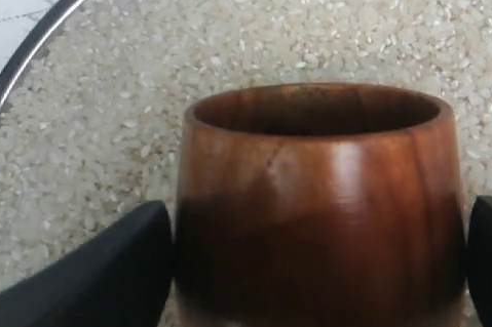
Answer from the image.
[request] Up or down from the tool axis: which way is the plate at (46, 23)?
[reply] Move up.
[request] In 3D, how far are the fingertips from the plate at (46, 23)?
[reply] Approximately 15.4 cm.
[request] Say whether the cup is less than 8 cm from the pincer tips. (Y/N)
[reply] Y
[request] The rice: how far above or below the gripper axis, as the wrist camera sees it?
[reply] Shift 5.3 cm up to line up.
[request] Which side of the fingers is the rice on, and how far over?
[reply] 0.3 cm right.
